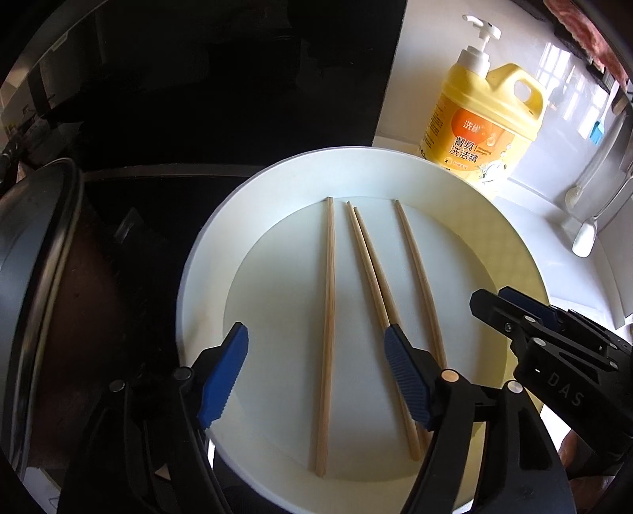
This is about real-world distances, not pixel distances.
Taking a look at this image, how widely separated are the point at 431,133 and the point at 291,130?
162mm

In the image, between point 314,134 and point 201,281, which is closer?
point 201,281

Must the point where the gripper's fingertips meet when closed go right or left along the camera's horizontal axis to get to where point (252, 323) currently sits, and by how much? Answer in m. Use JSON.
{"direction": "left", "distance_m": 0.048}

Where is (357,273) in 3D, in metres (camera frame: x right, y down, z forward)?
(0.034, 0.008, 0.200)

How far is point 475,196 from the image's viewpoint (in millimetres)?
200

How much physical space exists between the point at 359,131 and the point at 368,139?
0.014 metres

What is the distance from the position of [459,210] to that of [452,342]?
0.136 m

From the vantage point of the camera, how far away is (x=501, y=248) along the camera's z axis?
19.5 centimetres

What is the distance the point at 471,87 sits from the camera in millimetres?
152

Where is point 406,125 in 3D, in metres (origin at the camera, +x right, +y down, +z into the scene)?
(0.128, -0.197, 0.289)

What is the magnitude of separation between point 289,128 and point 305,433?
286 mm

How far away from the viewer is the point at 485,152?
20.9 cm

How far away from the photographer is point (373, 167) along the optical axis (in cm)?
21.9

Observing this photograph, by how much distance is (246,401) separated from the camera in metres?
0.143

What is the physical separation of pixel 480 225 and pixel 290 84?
0.791 ft

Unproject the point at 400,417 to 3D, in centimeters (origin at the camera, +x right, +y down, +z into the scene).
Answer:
(6.1, 11.1, 14.4)

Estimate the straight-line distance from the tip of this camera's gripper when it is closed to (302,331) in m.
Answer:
0.046

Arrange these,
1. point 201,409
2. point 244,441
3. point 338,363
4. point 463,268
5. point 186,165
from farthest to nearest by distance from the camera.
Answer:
point 186,165 → point 463,268 → point 338,363 → point 244,441 → point 201,409

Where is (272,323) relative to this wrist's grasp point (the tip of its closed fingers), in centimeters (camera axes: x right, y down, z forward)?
(-3.2, 0.9, 4.4)

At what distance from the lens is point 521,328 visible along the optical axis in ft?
0.307

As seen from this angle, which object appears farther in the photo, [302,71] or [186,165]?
[186,165]

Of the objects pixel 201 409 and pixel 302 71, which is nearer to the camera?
pixel 201 409

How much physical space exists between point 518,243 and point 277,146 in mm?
282

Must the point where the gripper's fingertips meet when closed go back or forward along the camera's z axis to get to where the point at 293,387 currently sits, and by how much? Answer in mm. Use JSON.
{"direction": "forward", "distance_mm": 21}

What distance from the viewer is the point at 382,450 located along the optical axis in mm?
130

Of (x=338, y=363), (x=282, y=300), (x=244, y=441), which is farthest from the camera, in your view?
(x=282, y=300)

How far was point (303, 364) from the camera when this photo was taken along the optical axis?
161 millimetres
